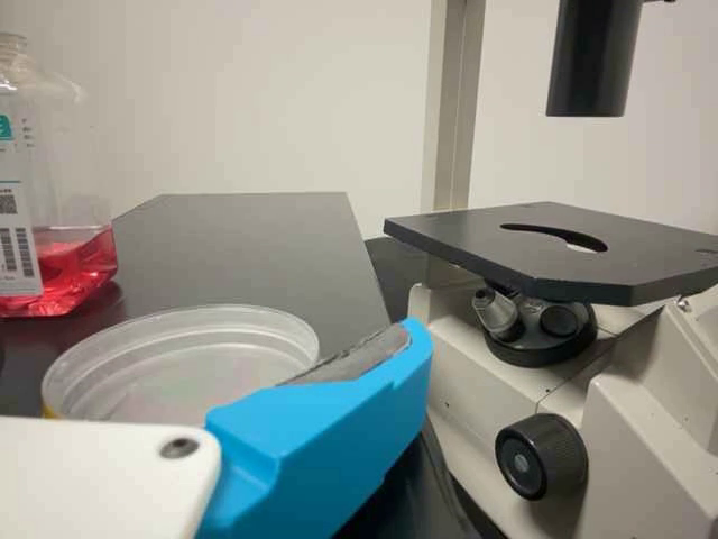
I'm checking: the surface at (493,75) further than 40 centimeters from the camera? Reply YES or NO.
YES.
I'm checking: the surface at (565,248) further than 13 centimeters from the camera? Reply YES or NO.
YES.
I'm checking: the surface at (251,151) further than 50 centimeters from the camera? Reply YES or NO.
YES.
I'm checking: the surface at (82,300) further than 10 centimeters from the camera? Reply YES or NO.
YES.
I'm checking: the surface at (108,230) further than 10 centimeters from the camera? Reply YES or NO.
YES.
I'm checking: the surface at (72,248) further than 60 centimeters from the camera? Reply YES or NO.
NO.
